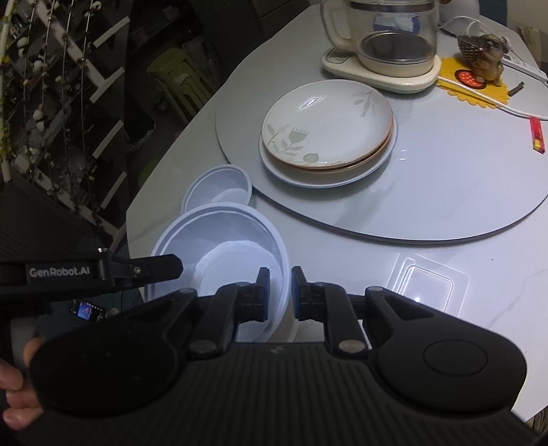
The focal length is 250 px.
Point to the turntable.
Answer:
(462, 192)

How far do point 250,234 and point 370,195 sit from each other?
0.20 m

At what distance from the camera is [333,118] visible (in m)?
0.36

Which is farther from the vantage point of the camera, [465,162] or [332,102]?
[332,102]

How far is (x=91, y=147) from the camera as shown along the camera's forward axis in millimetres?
1113

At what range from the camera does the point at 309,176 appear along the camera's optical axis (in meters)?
0.31

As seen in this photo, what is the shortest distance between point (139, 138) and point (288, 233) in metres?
2.11

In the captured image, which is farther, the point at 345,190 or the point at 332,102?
the point at 332,102

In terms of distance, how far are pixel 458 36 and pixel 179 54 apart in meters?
1.63

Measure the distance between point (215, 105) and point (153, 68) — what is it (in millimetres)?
1271

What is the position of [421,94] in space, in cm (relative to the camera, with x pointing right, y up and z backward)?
(25.7, 20.8, -36.8)

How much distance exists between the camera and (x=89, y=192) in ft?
3.73

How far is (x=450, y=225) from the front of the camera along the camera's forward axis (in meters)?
0.26

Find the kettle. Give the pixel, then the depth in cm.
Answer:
[384, 38], 30.9 cm

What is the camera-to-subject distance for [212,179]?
0.41 meters

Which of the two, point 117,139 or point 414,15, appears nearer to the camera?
point 414,15

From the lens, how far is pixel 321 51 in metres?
0.54

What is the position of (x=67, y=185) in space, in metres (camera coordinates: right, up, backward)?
(-1.111, 0.131, -1.003)

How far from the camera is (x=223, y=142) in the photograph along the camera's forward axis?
0.46m
